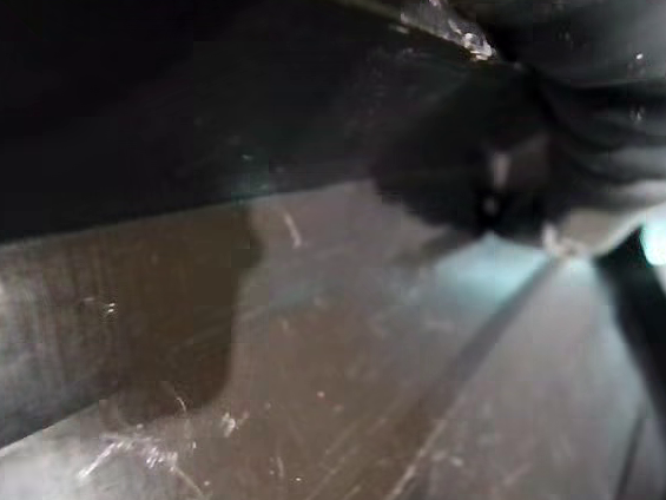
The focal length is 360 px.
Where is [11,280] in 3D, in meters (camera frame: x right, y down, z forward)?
(-0.073, 0.007, 0.086)

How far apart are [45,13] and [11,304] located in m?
0.065

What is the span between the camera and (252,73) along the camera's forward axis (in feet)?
0.246

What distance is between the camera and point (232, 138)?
9.2 centimetres

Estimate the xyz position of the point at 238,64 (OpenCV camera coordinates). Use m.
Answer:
(-0.018, -0.036, 0.071)

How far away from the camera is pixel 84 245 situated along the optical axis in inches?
3.77

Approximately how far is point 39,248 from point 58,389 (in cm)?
3.4

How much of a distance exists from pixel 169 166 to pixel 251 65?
3.5 cm

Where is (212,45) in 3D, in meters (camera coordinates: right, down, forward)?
(-0.021, -0.036, 0.065)

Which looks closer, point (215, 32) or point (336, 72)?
point (215, 32)

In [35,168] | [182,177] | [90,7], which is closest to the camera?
[90,7]

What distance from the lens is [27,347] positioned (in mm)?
84

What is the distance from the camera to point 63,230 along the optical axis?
0.310 feet

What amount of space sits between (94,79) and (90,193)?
0.116ft

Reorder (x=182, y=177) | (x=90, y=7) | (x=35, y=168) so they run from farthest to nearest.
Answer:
(x=182, y=177) > (x=35, y=168) > (x=90, y=7)

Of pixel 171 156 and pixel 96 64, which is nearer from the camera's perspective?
pixel 96 64

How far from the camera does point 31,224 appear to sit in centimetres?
9.0

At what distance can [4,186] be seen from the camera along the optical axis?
0.077m

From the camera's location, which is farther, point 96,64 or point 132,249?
point 132,249

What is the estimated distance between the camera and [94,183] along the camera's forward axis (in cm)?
8.7

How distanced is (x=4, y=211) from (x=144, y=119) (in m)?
0.040

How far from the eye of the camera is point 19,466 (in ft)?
0.252

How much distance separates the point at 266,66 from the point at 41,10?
0.036m
